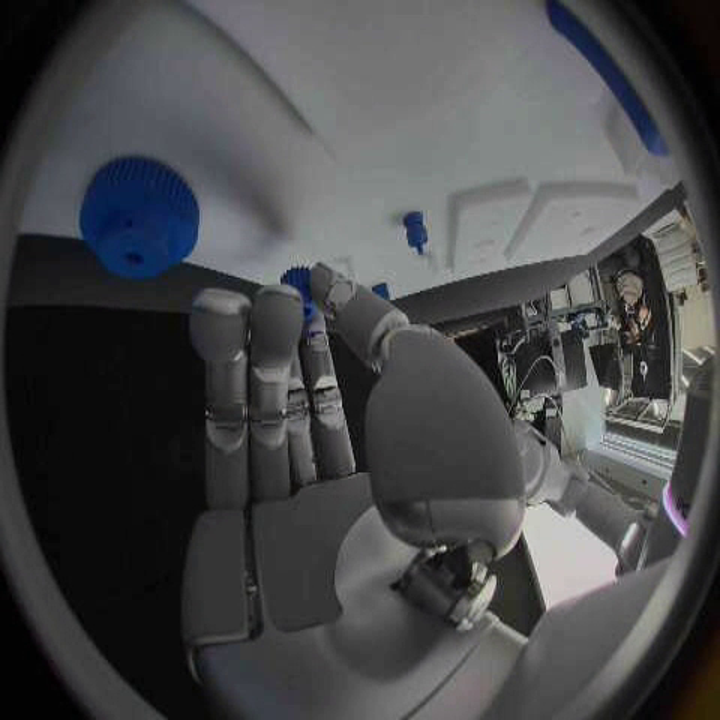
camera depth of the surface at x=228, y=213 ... 8.4 centimeters
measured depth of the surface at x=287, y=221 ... 10.3 centimeters
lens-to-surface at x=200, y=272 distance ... 12.5 centimeters
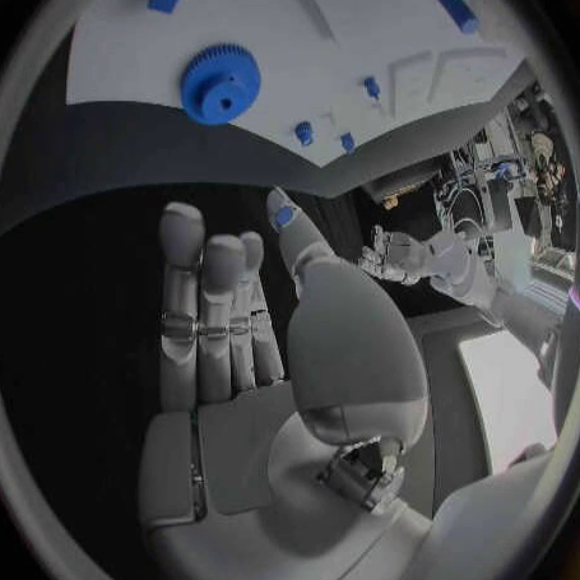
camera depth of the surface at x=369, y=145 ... 30.3 centimeters
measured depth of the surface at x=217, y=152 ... 17.8 centimeters
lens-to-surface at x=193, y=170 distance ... 18.7 centimeters
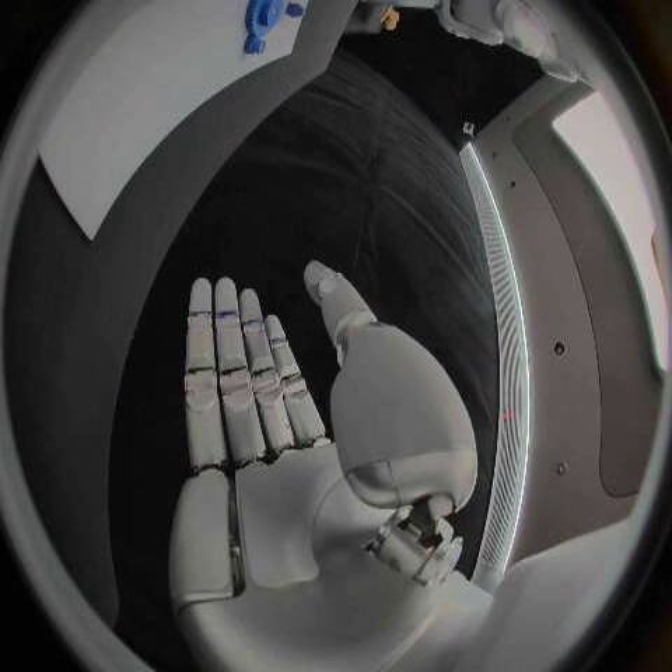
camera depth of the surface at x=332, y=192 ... 73.8 centimeters
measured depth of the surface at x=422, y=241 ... 95.9 centimeters
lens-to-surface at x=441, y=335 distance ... 89.1 centimeters
